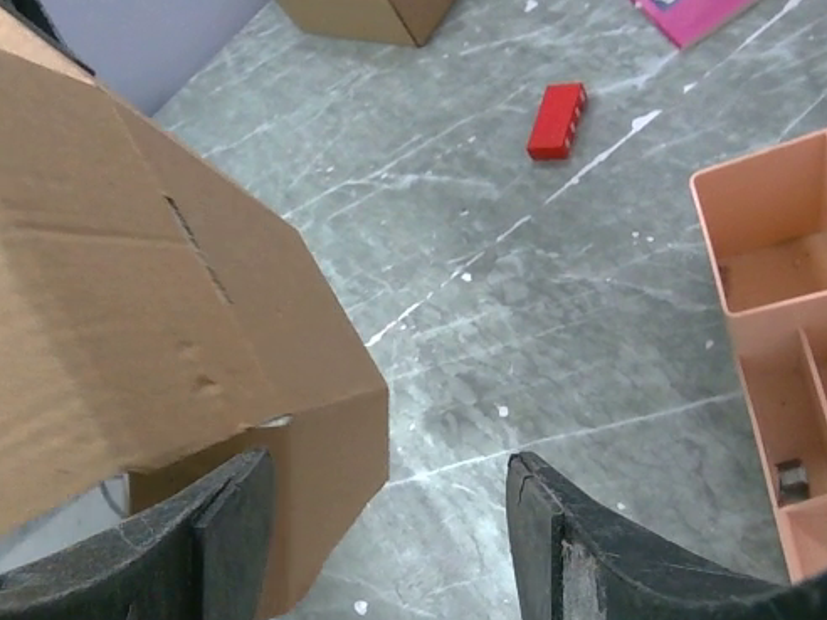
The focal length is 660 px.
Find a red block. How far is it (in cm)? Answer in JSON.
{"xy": [555, 120], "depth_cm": 48.4}
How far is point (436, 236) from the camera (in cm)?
51.7
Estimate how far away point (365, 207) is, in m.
0.568
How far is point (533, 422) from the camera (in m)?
0.422
